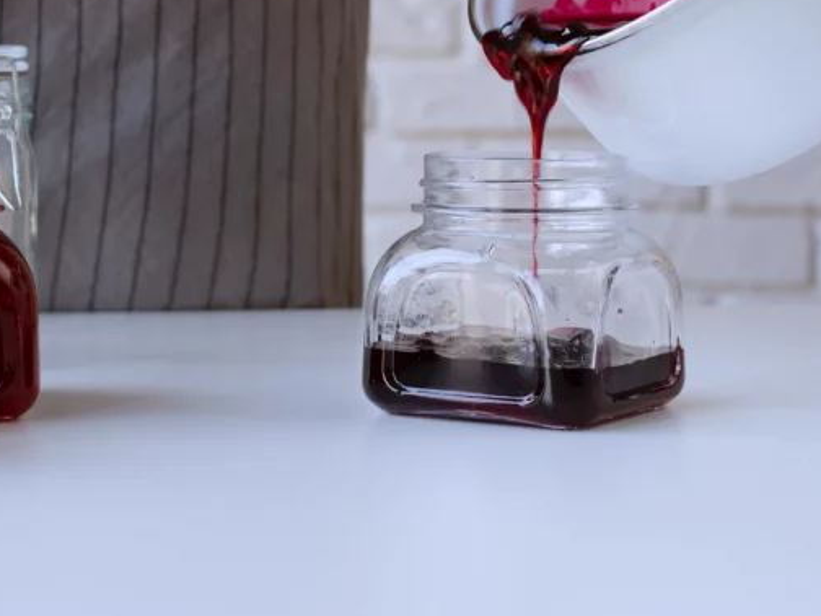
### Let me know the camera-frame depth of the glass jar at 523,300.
The depth is 1017 mm.

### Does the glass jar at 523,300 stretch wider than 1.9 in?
Yes

